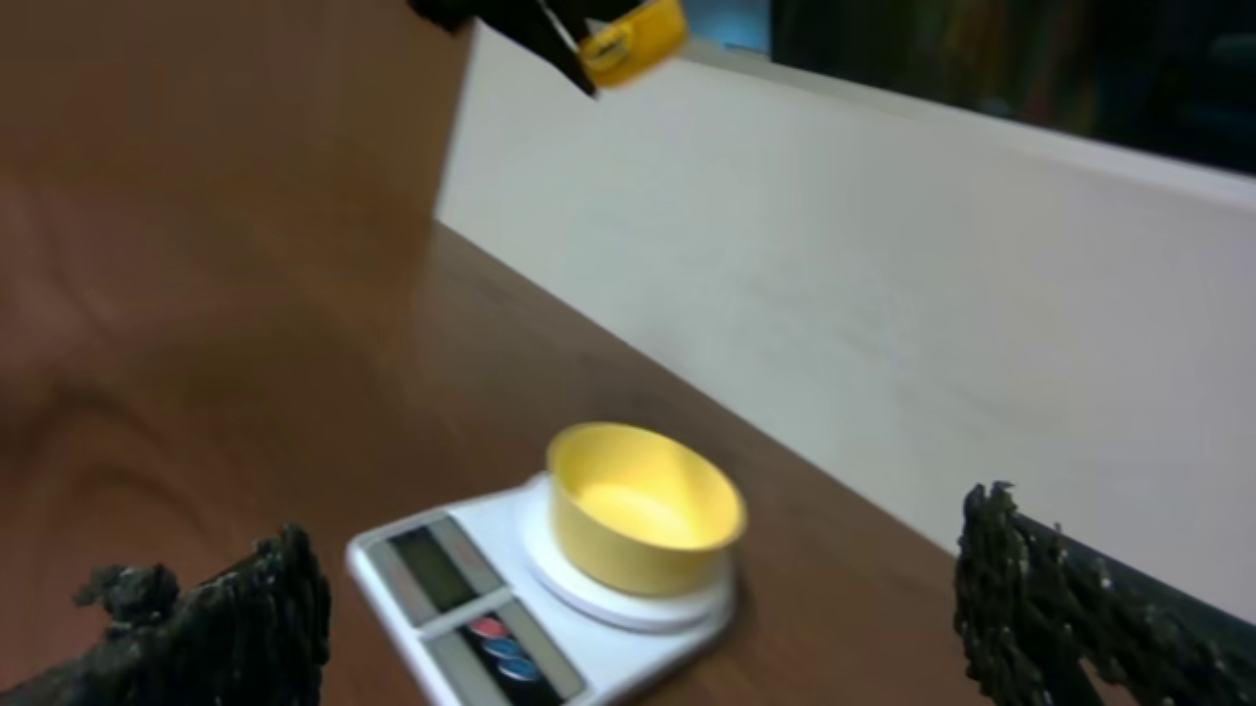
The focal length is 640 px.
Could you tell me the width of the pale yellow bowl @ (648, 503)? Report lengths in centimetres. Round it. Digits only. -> 11
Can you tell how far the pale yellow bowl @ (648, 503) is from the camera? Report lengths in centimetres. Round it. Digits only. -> 42
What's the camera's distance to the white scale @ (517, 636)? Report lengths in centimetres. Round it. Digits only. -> 32
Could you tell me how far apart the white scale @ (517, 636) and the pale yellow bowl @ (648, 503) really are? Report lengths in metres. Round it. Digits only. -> 0.13
